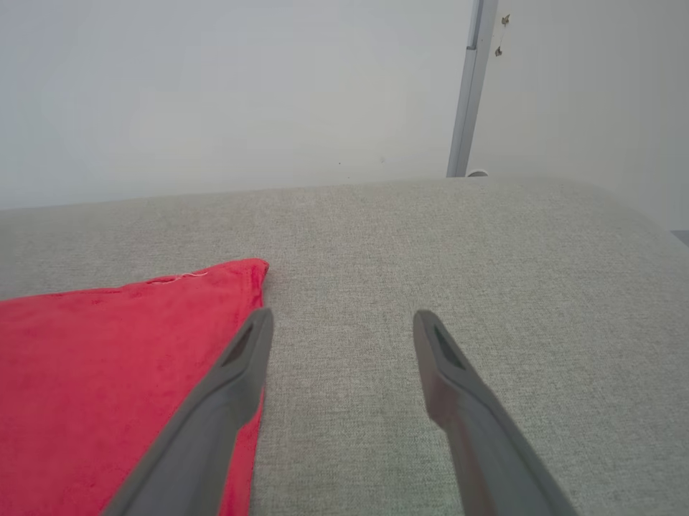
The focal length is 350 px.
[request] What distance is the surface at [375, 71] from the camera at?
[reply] About 46.4 cm
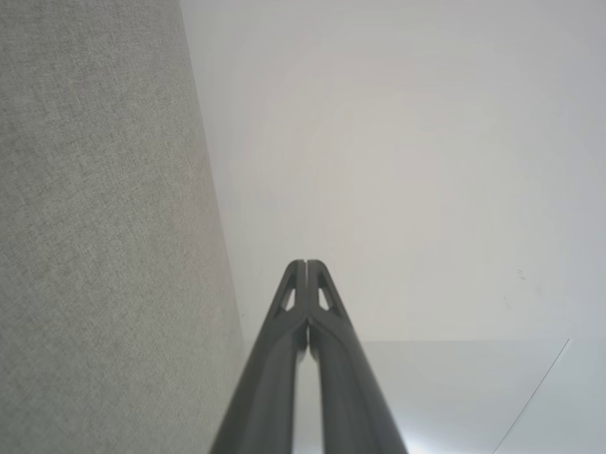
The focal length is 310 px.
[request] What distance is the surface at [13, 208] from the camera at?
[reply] About 13.7 cm
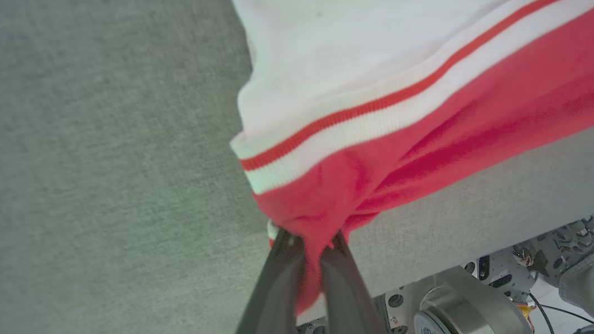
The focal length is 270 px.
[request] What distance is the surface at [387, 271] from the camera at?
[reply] About 17.5 cm
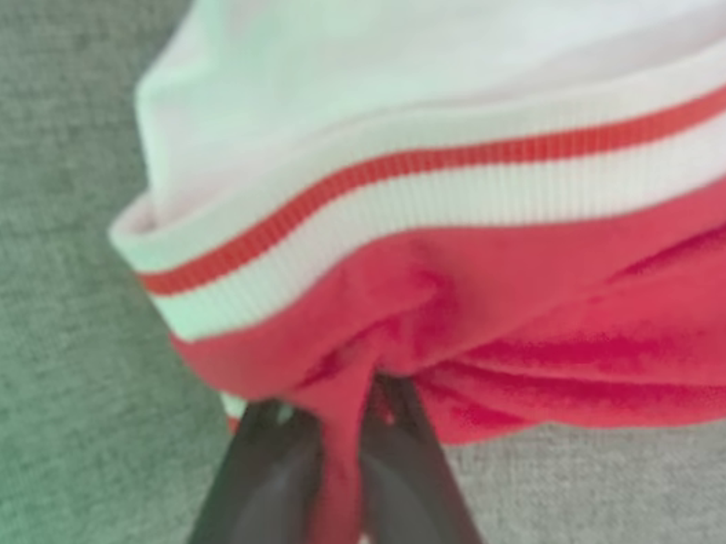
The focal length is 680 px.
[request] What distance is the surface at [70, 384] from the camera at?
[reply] About 8.8 cm
